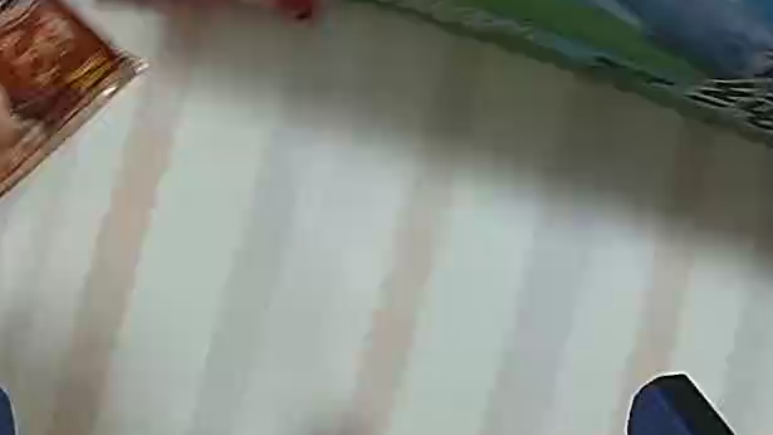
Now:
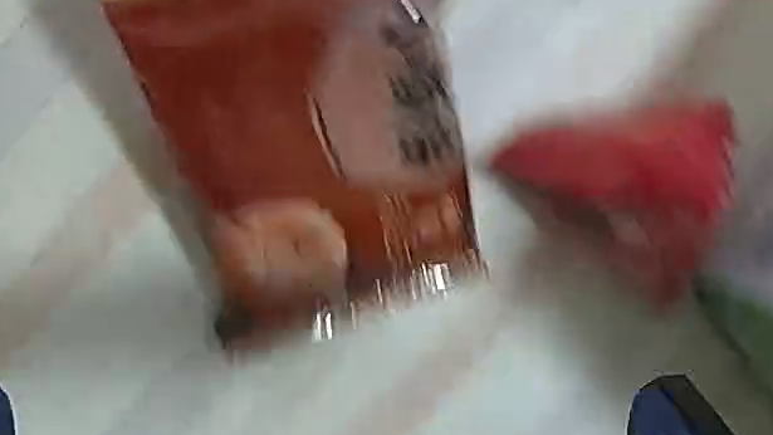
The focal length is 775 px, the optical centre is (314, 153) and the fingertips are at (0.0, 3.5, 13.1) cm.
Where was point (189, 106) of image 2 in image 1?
out of view
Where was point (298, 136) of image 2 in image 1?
out of view
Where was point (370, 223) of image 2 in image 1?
[5, 61]
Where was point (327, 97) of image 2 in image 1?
out of view
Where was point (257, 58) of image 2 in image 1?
out of view
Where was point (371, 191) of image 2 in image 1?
out of view
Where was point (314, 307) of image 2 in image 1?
[18, 145]
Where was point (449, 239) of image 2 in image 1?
[75, 46]
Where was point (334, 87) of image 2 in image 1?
out of view
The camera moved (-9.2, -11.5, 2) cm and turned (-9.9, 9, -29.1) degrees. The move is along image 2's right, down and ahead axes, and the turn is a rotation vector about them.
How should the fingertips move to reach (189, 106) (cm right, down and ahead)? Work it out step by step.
Match in image 1: out of view, so can't triangulate
Depth by eye ~ 14.2 cm
Right of the camera = (x - centre x) * depth / focal length = (189 - 314) * 14.2 / 775 = -2.3 cm
Down from the camera = (y - centre y) * depth / focal length = (106 - 153) * 14.2 / 775 = -0.9 cm
From the fingertips = (right, down, depth) - fingertips = (-2.3, -0.9, 14.2) - (0.0, 3.5, 13.1) = (-2.3, -4.4, 1.1) cm
If I closed now, would that point be between the fingertips? no
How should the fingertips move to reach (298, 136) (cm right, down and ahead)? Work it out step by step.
Match in image 1: out of view, so can't triangulate
Depth by eye ~ 14.7 cm
Right of the camera = (x - centre x) * depth / focal length = (298 - 314) * 14.7 / 775 = -0.3 cm
Down from the camera = (y - centre y) * depth / focal length = (136 - 153) * 14.7 / 775 = -0.3 cm
From the fingertips = (right, down, depth) - fingertips = (-0.3, -0.3, 14.7) - (0.0, 3.5, 13.1) = (-0.3, -3.8, 1.6) cm
If I closed now, would that point be between the fingertips? no
